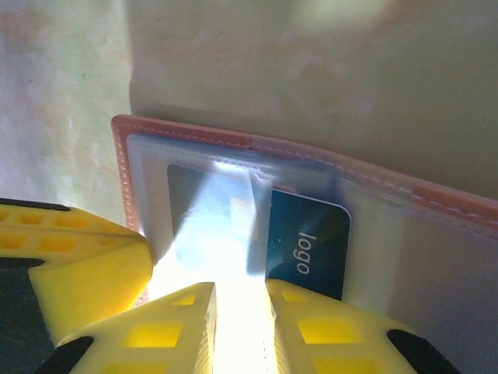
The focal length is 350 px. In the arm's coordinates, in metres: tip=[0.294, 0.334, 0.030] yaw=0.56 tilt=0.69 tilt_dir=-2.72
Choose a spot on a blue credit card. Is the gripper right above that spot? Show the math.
Blue credit card: pixel (308, 228)
Going straight down, the gripper lands at: (260, 279)
Offset right in the image ≈ 0.014 m
Offset up in the image ≈ 0.022 m
Image right, in the arm's axes = (cos(yaw), sin(yaw)) = (cos(0.56), sin(0.56)) = (0.847, 0.531)
Image up, in the arm's axes = (-sin(yaw), cos(yaw)) = (-0.531, 0.847)
Move = offset right × image right + offset up × image up = 0.014 × (0.847, 0.531) + 0.022 × (-0.531, 0.847) = (0.000, 0.026) m
New position = tip + move = (0.294, 0.334) + (0.000, 0.026) = (0.294, 0.360) m
Length of the move = √(0.000² + 0.026²) = 0.026 m
Lined up (within 0.02 m)? 0.026 ≥ 0.02, so no
